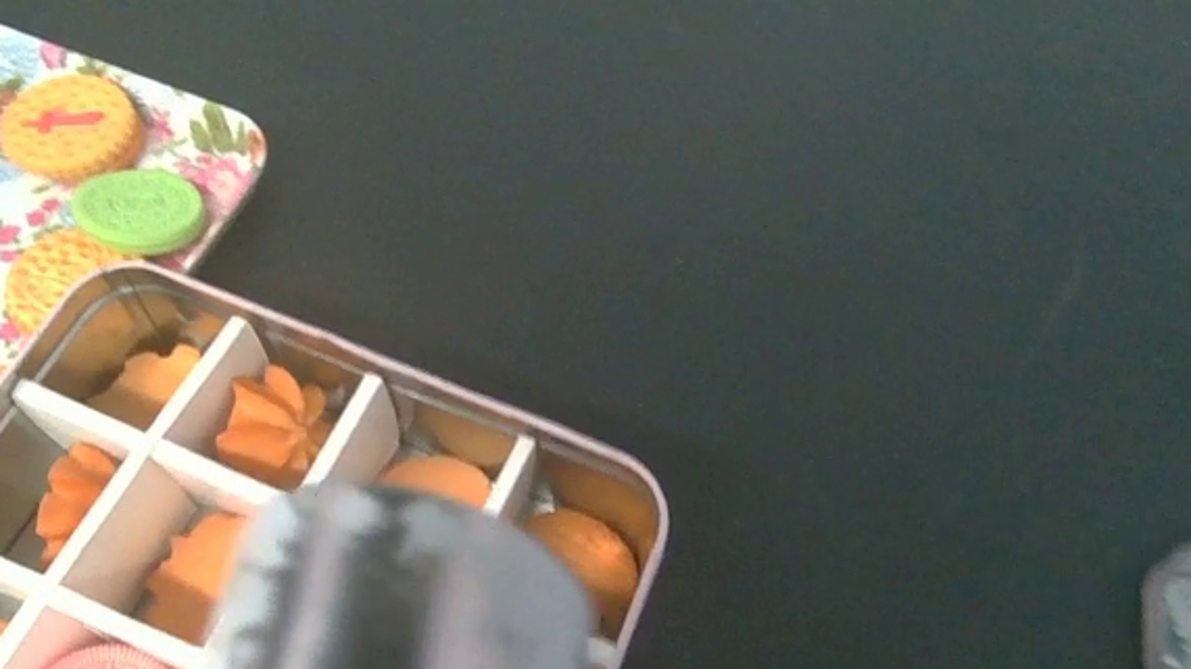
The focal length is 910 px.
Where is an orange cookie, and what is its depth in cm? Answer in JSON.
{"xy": [69, 121], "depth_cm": 33.5}
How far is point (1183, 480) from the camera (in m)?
0.30
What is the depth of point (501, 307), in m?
0.32
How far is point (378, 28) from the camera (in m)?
0.39
